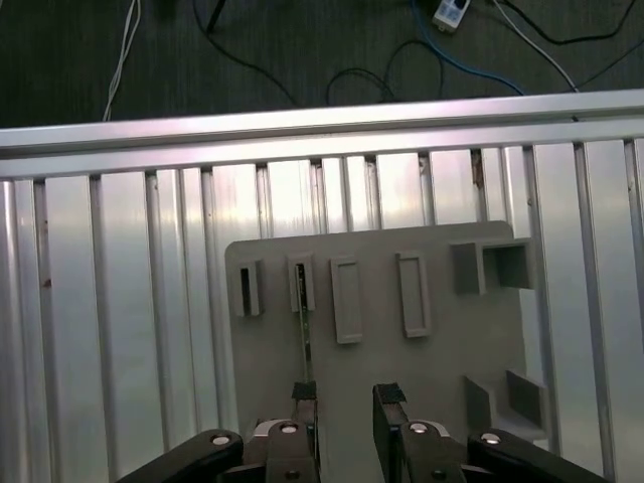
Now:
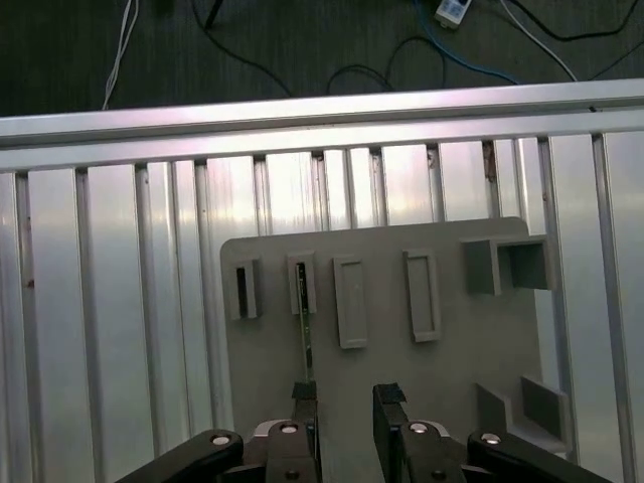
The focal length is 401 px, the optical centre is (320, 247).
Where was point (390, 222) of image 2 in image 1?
[384, 226]
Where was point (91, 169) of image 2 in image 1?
[104, 176]
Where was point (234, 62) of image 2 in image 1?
[235, 66]
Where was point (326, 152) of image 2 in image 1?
[324, 160]
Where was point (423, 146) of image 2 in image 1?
[415, 154]
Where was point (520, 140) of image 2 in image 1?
[506, 148]
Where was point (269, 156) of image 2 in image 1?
[270, 163]
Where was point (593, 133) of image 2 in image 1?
[574, 142]
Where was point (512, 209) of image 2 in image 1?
[499, 214]
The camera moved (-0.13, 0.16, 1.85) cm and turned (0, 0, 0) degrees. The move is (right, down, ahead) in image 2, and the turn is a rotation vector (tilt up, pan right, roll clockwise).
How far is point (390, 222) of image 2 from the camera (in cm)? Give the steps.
Match in image 1: (384, 226)
Lens distortion: small
Without the rotation = (384, 226) rotated by (0, 0, 0) degrees = (384, 226)
Shift in x = 384 - 390 = -6 px, too small to triangulate
Depth by eye ≈ 27.1 cm
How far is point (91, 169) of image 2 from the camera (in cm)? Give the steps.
Match in image 1: (104, 176)
Lens distortion: small
Without the rotation = (104, 176) rotated by (0, 0, 0) degrees = (104, 176)
Shift in x = 104 - 91 = 13 px
Pixels from centre = 104 - 320 = -216 px
Depth = (focal length * move right - pixels from centre * move ahead) / shift = (401 * (-0.13) - (-216) * 1.85) / 13 = (-52.13 - (-399.6)) / 13 = 347.47 / 13 = 26.7 cm
